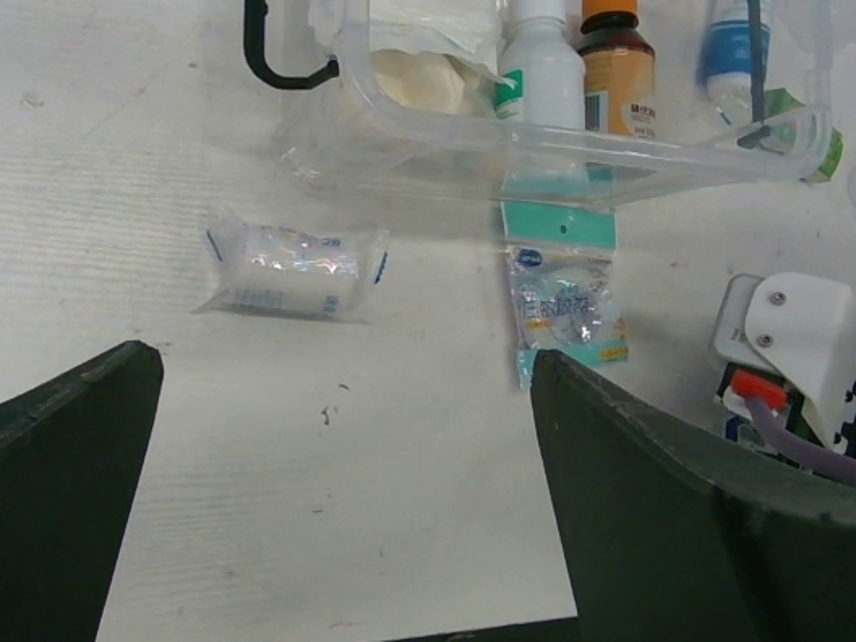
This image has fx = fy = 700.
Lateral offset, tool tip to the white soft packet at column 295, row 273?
left 0.026 metres

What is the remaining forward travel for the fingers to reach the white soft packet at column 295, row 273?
approx. 0.113 metres

